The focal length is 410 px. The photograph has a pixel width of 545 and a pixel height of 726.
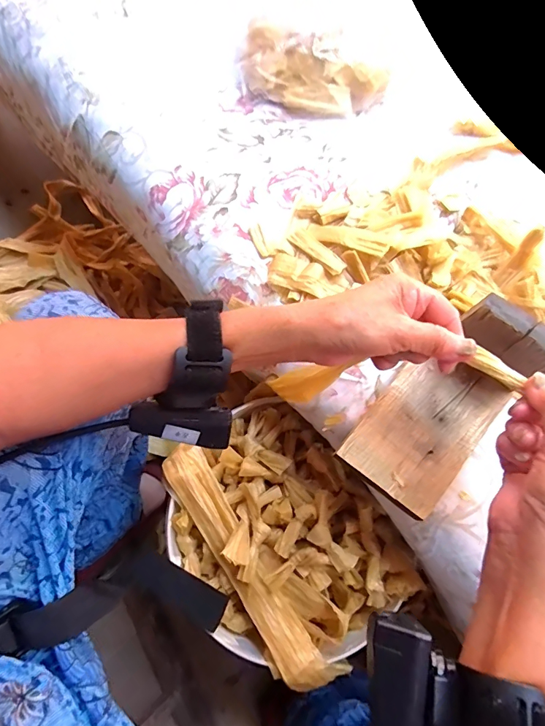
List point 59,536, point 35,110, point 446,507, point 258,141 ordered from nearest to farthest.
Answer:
point 59,536
point 446,507
point 258,141
point 35,110

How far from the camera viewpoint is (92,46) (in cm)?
49.7

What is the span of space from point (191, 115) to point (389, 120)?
0.225m

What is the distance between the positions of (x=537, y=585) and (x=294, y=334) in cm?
18.8

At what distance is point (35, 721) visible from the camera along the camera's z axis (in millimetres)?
249

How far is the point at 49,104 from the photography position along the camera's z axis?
511mm

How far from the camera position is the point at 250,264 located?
1.307 ft

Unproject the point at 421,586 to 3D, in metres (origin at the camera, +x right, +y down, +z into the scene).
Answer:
(0.141, 0.211, 0.387)

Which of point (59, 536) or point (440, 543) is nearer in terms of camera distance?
point (59, 536)

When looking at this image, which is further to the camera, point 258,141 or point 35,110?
point 35,110

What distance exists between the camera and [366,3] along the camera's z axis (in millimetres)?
467

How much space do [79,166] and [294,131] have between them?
0.283 meters

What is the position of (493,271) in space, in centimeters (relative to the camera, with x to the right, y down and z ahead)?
(21.2, -8.8, 39.3)

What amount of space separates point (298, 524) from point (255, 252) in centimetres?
26.7

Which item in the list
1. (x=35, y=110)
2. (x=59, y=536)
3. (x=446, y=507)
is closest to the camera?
(x=59, y=536)

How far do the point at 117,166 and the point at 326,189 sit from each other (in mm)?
237

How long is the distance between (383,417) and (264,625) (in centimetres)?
22.8

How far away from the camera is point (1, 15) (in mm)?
527

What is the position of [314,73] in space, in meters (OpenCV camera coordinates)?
(0.047, -0.322, 0.455)

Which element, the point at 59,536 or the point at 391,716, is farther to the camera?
the point at 59,536

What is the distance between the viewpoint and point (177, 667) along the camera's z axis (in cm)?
58.4

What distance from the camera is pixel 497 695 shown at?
19.8 centimetres

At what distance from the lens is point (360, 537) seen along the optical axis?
41.7 cm
